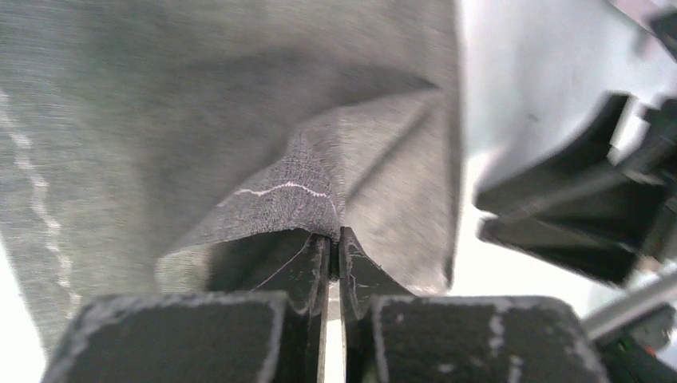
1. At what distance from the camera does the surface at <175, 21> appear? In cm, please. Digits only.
17.3
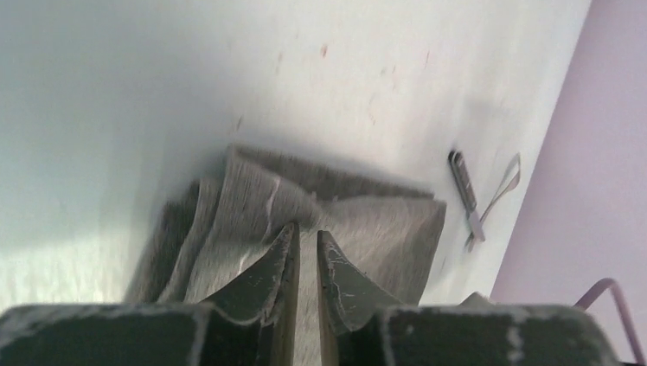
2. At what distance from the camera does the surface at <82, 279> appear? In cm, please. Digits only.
12.1
